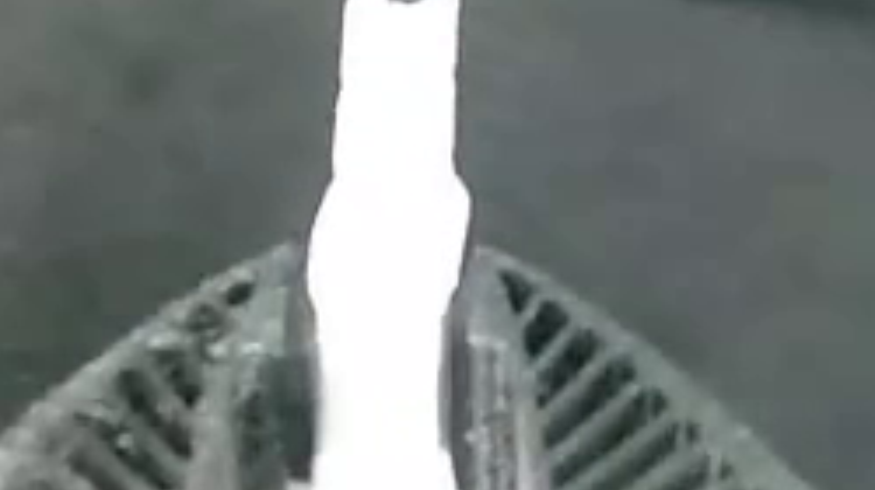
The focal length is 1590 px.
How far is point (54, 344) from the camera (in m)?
0.249
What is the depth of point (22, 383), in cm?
24.7
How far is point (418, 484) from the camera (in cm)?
12.5
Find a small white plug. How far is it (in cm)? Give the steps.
Pixel: (390, 239)
Edges: (308, 296), (448, 298)
Size in the image = sqrt((448 - 308)**2 + (298 - 296)**2) = 140 px
Real size ~ 1.1 cm
Distance = focal length * real size / size in the image = 1590 * 1.1 / 140 = 12.5 cm
